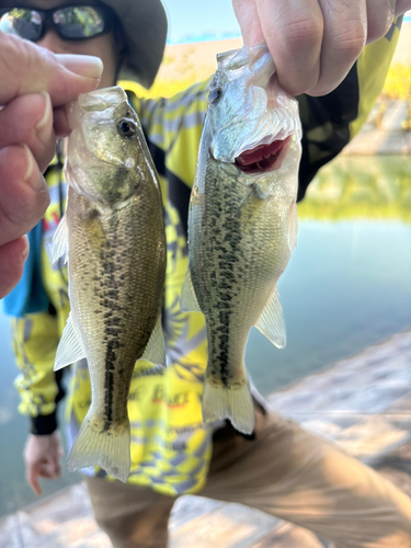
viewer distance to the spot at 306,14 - 21.0 cm
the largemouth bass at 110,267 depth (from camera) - 22.4 cm
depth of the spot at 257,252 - 24.2 cm
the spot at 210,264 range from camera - 24.3 cm
